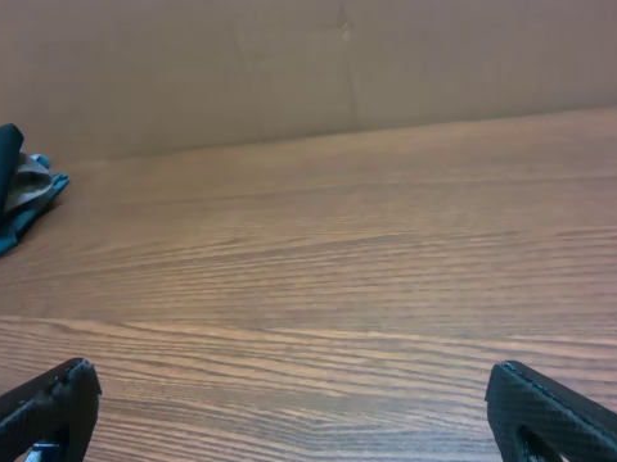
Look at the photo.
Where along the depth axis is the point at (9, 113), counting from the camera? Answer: 27.6 inches
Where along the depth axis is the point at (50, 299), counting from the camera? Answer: 16.5 inches
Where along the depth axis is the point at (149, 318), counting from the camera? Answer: 14.5 inches
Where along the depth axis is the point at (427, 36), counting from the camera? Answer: 21.0 inches
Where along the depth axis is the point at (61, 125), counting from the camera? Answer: 27.5 inches
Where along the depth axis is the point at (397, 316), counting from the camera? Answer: 12.6 inches
